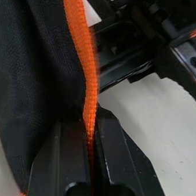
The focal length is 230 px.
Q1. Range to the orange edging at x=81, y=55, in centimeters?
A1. 8.3 centimeters or so.

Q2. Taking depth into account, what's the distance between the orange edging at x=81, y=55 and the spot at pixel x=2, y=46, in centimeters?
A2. About 4.4 centimeters.

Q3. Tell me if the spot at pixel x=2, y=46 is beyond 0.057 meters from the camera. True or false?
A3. true

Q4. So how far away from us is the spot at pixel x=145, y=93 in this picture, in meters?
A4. The camera is 0.177 meters from the spot at pixel x=145, y=93.

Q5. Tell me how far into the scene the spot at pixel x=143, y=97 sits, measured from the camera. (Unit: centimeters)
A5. Maybe 17.4 centimeters.

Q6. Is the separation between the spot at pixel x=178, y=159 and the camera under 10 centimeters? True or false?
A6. false

